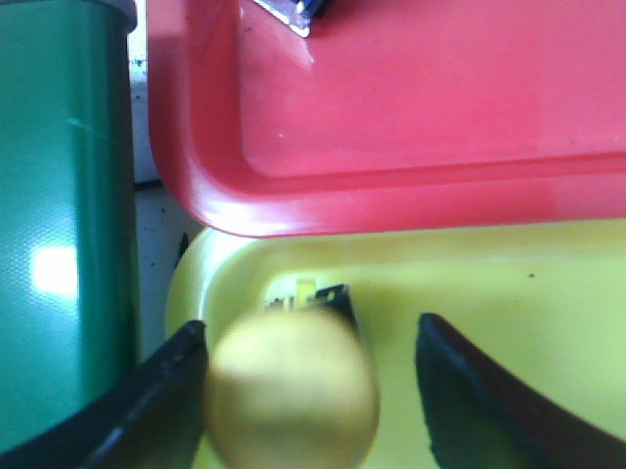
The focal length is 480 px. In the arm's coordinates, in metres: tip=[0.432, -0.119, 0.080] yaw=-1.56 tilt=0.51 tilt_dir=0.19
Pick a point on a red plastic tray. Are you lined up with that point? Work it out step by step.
Red plastic tray: at (424, 112)
Spot straight below the gripper: (322, 355)
Gap right in the picture: about 0.034 m
Gap up in the picture: about 0.080 m
Picture right, in the arm's axes = (cos(yaw), sin(yaw)) = (cos(-1.56), sin(-1.56)) = (0.011, -1.000)
Picture up, in the arm's axes = (-sin(yaw), cos(yaw)) = (1.000, 0.011)
Move = gap right * picture right + gap up * picture up = 0.034 * (0.011, -1.000) + 0.080 * (1.000, 0.011) = (0.080, -0.033) m
Target = tip + move = (0.432, -0.119) + (0.080, -0.033) = (0.512, -0.152) m
Length of the move = sqrt(0.080^2 + (-0.033)^2) = 0.087 m
Lined up (within 0.02 m)? 0.087 >= 0.02, so no
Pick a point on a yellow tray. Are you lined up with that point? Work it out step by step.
Yellow tray: at (533, 292)
Spot straight below the gripper: (322, 355)
Gap right in the picture: about 0.068 m
Gap up in the picture: about 0.013 m
Picture right, in the arm's axes = (cos(yaw), sin(yaw)) = (cos(-1.56), sin(-1.56)) = (0.011, -1.000)
Picture up, in the arm's axes = (-sin(yaw), cos(yaw)) = (1.000, 0.011)
Move = gap right * picture right + gap up * picture up = 0.068 * (0.011, -1.000) + 0.013 * (1.000, 0.011) = (0.014, -0.068) m
Target = tip + move = (0.432, -0.119) + (0.014, -0.068) = (0.446, -0.187) m
Length of the move = sqrt(0.014^2 + (-0.068)^2) = 0.069 m
Lined up (within 0.02 m)? 0.069 >= 0.02, so no
